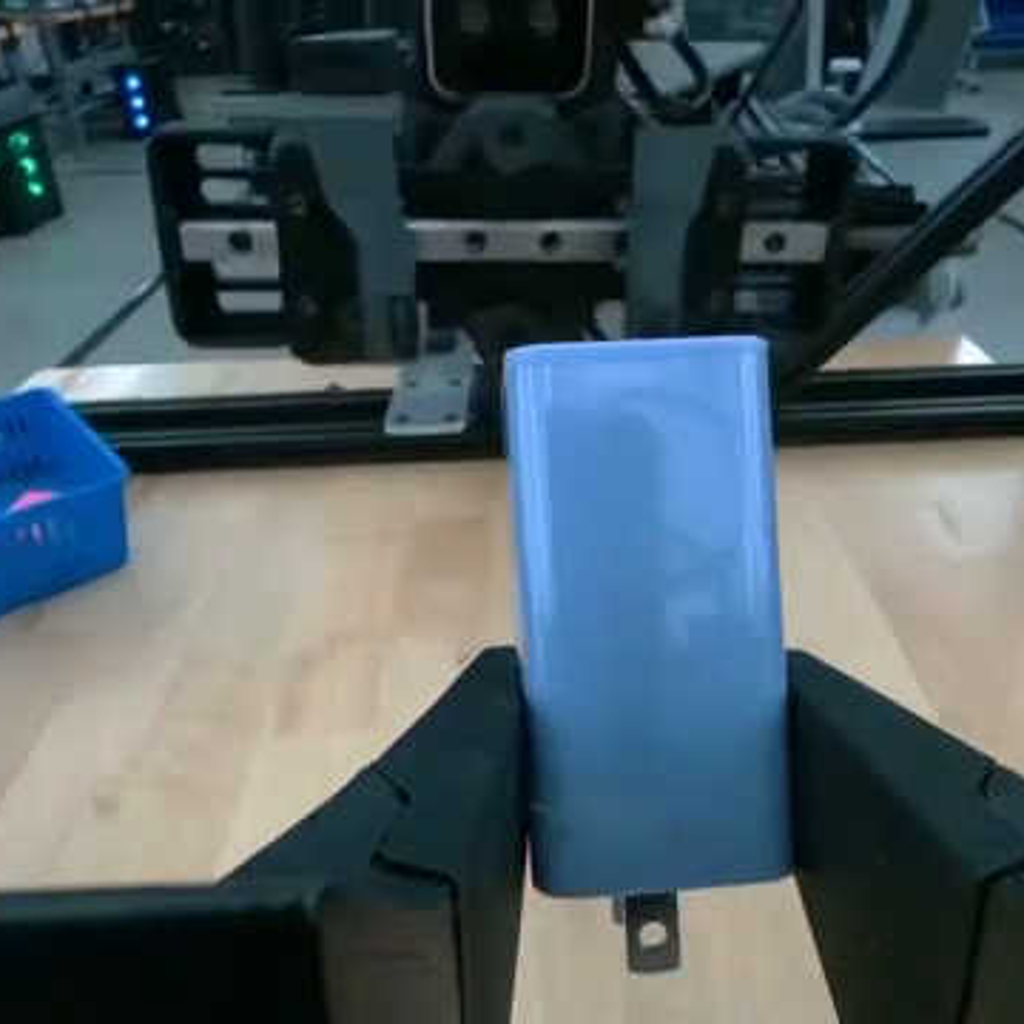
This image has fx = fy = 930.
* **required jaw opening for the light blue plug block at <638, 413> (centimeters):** 2.5
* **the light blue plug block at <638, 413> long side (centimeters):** 5.2
